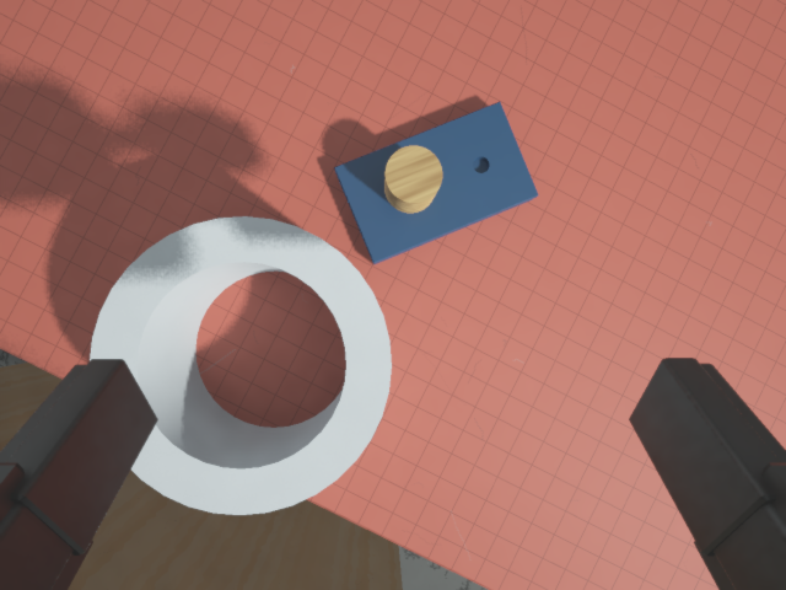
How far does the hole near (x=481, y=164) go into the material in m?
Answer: ~0.004 m
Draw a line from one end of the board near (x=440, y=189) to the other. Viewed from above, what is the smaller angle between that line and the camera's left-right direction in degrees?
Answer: ~23°
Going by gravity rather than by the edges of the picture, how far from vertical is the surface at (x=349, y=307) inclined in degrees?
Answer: ~90°
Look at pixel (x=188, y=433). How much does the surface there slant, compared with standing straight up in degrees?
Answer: ~0°
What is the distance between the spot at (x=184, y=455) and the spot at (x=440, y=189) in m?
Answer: ~0.153 m
